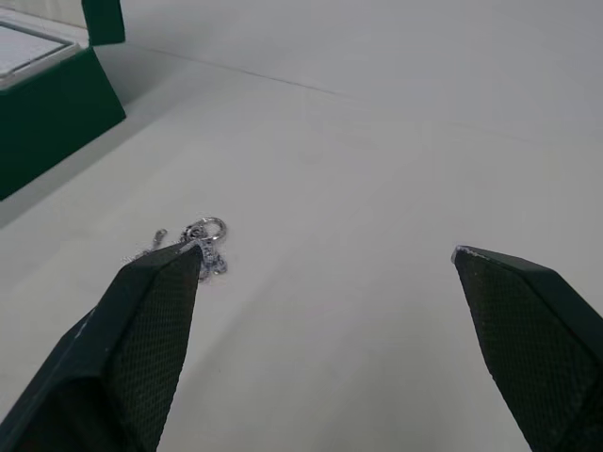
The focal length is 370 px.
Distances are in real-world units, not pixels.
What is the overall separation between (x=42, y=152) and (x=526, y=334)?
0.290m

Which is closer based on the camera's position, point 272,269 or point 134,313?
point 134,313

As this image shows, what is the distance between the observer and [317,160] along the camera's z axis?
243 mm

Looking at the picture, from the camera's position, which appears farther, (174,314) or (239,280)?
(239,280)

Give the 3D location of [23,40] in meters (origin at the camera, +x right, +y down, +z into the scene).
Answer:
(-0.199, -0.130, 0.258)

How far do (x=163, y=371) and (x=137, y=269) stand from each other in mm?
21

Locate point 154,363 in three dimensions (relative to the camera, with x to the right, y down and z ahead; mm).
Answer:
(-27, 26, 67)

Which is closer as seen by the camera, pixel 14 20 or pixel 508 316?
pixel 508 316

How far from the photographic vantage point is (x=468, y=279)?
0.315 feet

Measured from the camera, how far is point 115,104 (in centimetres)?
27.6

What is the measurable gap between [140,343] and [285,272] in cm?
12.9

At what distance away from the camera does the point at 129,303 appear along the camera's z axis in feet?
0.206

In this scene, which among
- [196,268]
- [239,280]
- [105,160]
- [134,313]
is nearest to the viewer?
[134,313]

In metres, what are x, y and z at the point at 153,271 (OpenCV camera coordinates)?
(-0.029, 0.010, 0.071)

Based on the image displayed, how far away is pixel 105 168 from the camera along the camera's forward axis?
260 mm

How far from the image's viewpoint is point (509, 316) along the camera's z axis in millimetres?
77

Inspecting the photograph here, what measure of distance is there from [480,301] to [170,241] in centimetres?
17.0

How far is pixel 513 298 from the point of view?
7.5cm

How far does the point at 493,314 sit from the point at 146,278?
2.96 inches

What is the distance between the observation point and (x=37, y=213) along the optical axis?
0.234 m

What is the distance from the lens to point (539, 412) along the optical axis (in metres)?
0.068

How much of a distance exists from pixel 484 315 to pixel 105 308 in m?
0.082

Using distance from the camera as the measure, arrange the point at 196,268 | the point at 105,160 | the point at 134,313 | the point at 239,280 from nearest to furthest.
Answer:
the point at 134,313, the point at 196,268, the point at 239,280, the point at 105,160
